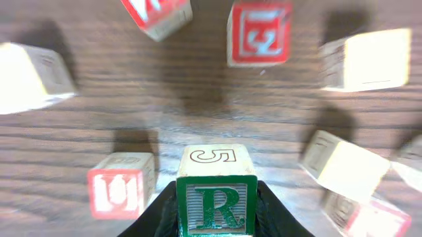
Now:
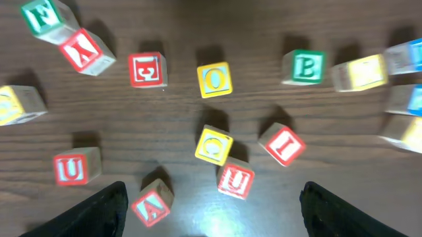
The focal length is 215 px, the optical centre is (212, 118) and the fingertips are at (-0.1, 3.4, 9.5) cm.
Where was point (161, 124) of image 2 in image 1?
[254, 124]
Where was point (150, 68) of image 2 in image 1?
[268, 33]
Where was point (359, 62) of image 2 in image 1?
out of view
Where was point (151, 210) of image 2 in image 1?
out of view
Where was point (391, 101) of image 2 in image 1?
out of view
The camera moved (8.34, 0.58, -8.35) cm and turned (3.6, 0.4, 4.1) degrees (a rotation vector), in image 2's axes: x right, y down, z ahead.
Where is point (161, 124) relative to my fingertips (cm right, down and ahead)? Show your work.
Match in image 1: (254, 124)
Lens distortion: small
With the camera's turn undone = (254, 124) rotated by (-3.6, -0.4, -4.1) degrees = (253, 135)
Shift in x = 253 - 161 = 92 px
Pixels from centre = 253 - 212 = 41 px
Depth = (focal length · move right - pixels from centre · move ahead) / shift = (215 · 8.34 - 41 · (-8.35)) / 92 = (1793.1 - (-342.35)) / 92 = 2135.45 / 92 = 23.2 cm
Right of the camera = (x - centre x) · depth / focal length = (161 - 212) · 23.2 / 215 = -5.5 cm
Down from the camera = (y - centre y) · depth / focal length = (124 - 118) · 23.2 / 215 = 0.6 cm
Offset = (right, down, depth) - fingertips = (-5.5, 0.6, 23.2) - (-0.1, 3.4, 9.5) = (-5.4, -2.8, 13.7) cm
Between the fingers? no
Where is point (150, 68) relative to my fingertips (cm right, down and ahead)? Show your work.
Match in image 1: (268, 33)
Lens distortion: small
With the camera's turn undone = (268, 33) rotated by (-3.6, -0.4, -4.1) degrees = (260, 45)
Shift in x = 260 - 150 = 110 px
Pixels from centre = 260 - 212 = 48 px
Depth = (focal length · move right - pixels from centre · move ahead) / shift = (215 · 8.34 - 48 · (-8.35)) / 110 = (1793.1 - (-400.8)) / 110 = 2193.9 / 110 = 19.9 cm
Right of the camera = (x - centre x) · depth / focal length = (150 - 212) · 19.9 / 215 = -5.7 cm
Down from the camera = (y - centre y) · depth / focal length = (68 - 118) · 19.9 / 215 = -4.6 cm
Offset = (right, down, depth) - fingertips = (-5.7, -4.6, 19.9) - (-0.1, 3.4, 9.5) = (-5.6, -8.0, 10.4) cm
Between the fingers? no
